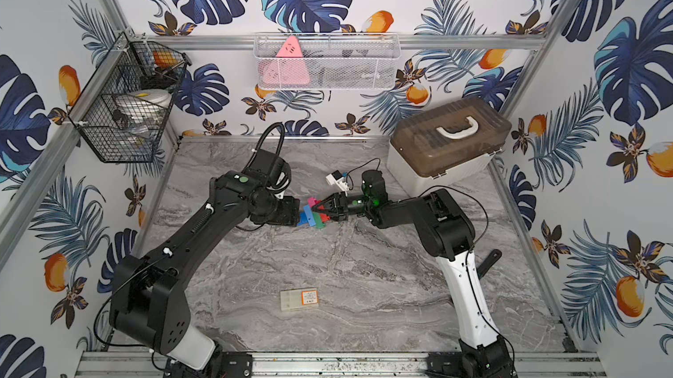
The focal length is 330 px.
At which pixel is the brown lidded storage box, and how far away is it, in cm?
(467, 130), 96.7 cm
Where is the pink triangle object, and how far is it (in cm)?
(289, 66), 91.9 cm
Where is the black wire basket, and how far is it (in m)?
(121, 111), 0.843 m
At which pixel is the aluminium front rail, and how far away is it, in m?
(98, 373), 0.778 m
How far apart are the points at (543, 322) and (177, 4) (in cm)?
126.0
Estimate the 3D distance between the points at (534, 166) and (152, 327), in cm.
109.1
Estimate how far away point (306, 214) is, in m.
0.97
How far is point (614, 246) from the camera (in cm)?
73.8
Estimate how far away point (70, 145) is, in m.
0.70
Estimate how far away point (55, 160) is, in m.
0.65
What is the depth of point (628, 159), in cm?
70.7
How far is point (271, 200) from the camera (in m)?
0.71
